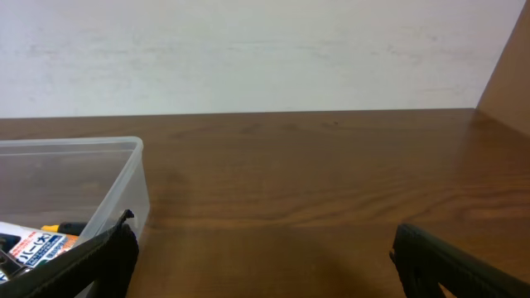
How far are you from the container near 72,179? Measure from the fingertips.
A. 32.8 centimetres
B. 68.4 centimetres
C. 15.7 centimetres
-> A
